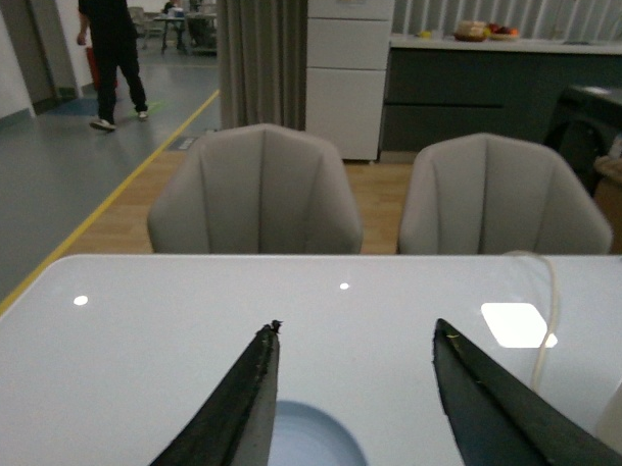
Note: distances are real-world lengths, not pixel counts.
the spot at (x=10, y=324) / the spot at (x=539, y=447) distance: 75.0 centimetres.
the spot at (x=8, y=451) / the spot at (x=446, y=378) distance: 55.3 centimetres.
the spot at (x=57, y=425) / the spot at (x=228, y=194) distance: 60.3 centimetres.
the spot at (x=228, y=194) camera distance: 97.3 centimetres.
